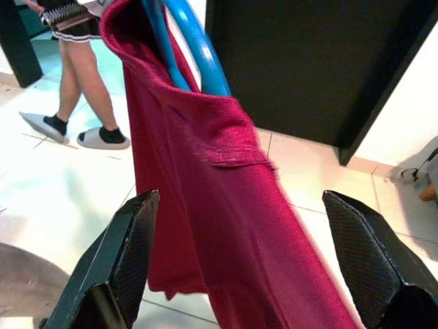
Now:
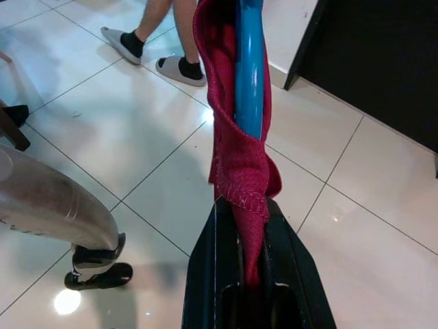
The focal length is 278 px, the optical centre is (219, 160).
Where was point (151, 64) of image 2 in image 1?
[74, 140]
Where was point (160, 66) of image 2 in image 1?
[82, 140]
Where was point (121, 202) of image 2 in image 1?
hidden
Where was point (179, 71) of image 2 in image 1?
[102, 140]
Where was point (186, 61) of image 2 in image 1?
[106, 129]
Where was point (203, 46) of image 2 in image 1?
moved
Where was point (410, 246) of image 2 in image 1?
hidden
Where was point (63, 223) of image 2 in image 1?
[26, 291]
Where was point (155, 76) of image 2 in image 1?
[79, 150]
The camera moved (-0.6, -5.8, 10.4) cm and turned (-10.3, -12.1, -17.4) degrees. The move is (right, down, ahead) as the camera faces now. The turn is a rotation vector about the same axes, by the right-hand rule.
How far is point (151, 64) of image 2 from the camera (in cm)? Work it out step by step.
Match in image 1: (74, 140)
Lens distortion: small
With the camera's turn undone = (74, 140) rotated by (10.3, 12.1, 17.4) degrees = (156, 60)
Parallax in x = 156 - 151 = 5 px, too small to triangulate
Depth by eye ≈ 130.8 cm
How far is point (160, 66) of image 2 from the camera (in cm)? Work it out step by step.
Match in image 1: (82, 140)
Lens distortion: small
With the camera's turn undone = (82, 140) rotated by (10.3, 12.1, 17.4) degrees = (163, 62)
Parallax in y = 62 - 66 = -4 px, too small to triangulate
Depth by eye ≈ 128.0 cm
